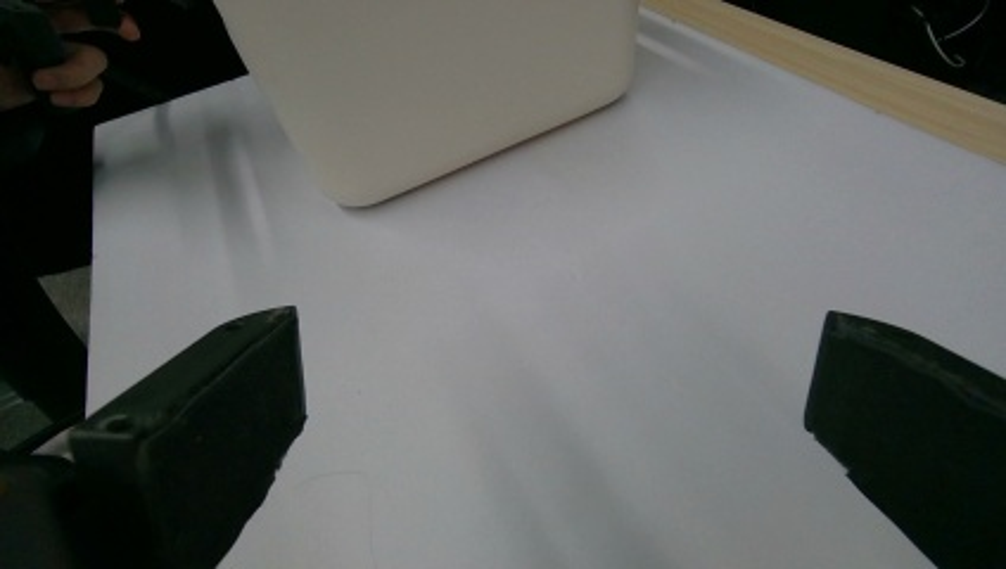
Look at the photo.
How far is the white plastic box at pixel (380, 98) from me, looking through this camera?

Approx. 11.4 inches

